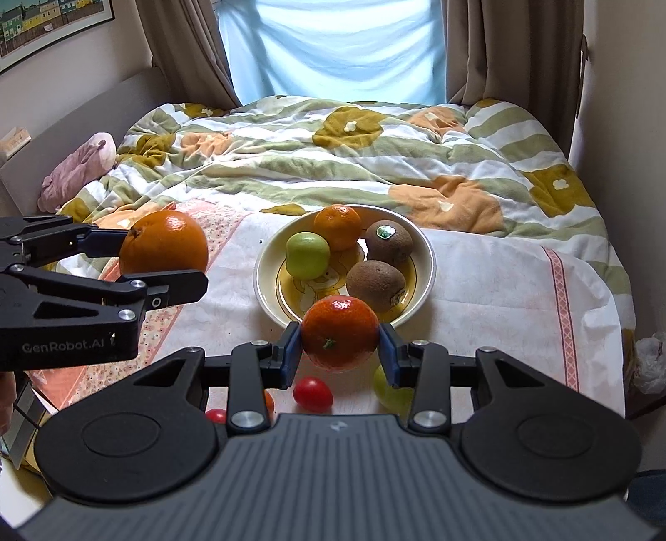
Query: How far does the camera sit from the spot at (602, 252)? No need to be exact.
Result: around 482 mm
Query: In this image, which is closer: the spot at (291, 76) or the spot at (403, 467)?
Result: the spot at (403, 467)
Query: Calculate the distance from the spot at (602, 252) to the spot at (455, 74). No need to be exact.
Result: around 952 mm
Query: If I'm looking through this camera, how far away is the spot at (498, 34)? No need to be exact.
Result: around 797 mm
